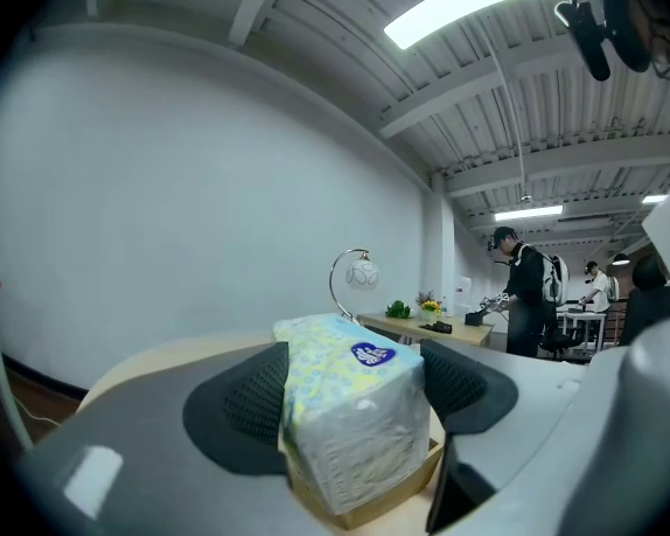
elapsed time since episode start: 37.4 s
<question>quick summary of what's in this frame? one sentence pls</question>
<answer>A gripper's two dark jaws are on either side of a plastic-wrapped pack in a box, with a lamp, plants and people working at tables in the background of a large room.</answer>
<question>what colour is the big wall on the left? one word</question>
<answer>White</answer>
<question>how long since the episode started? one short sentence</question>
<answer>It's been 37.4 s since the episode started.</answer>
<question>Which is farther out, the point at (412, 134) or the soft wrapped pack located at (349, 418)?</question>
<answer>The point at (412, 134) is farther.</answer>
